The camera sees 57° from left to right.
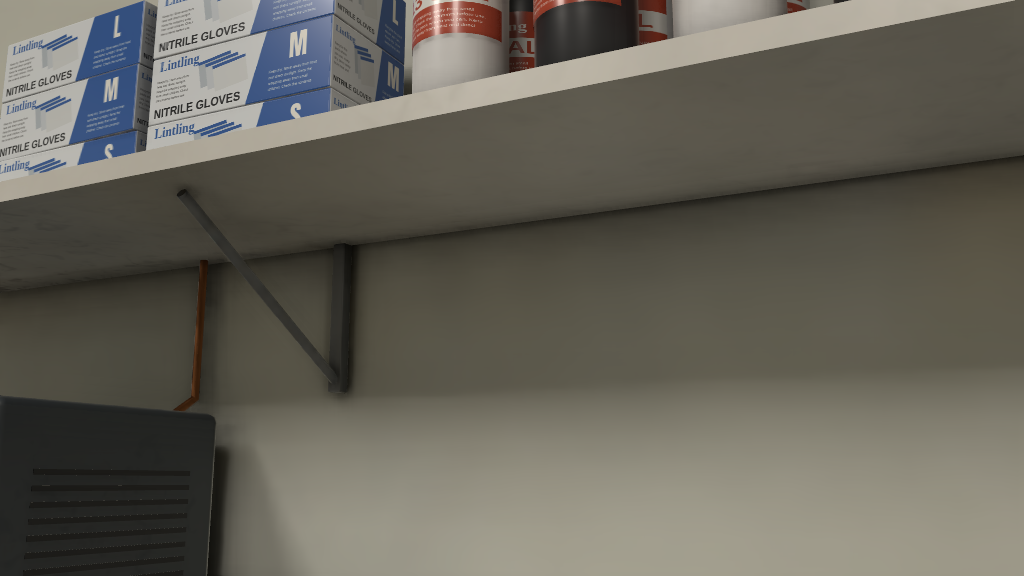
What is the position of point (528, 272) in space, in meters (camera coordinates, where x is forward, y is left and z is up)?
(0.926, -0.016, 0.015)

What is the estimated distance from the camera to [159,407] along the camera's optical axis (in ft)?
3.661

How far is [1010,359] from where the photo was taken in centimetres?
72.4

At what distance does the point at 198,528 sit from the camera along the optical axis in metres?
0.975

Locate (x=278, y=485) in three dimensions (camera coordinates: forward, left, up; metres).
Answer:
(1.016, 0.251, -0.212)

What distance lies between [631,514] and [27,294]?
885mm

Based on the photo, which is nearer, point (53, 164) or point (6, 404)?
point (6, 404)

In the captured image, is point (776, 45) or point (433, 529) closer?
point (776, 45)

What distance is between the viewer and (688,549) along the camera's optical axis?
2.649 feet

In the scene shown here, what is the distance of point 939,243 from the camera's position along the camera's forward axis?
2.498 feet

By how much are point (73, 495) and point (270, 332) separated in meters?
0.281

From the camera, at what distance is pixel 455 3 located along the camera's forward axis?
0.739m

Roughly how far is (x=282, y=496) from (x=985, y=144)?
2.461ft

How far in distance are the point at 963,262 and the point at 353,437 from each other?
599 millimetres

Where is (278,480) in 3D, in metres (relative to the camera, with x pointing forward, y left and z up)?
(1.018, 0.251, -0.207)

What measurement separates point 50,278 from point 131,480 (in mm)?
414

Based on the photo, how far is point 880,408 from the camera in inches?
29.88

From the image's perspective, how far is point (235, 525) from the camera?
3.389ft

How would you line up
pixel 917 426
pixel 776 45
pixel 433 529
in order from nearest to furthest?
pixel 776 45 < pixel 917 426 < pixel 433 529

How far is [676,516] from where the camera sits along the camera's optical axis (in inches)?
32.18

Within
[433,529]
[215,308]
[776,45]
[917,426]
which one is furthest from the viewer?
[215,308]

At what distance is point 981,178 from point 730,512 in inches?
13.35

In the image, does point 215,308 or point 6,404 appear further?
point 215,308
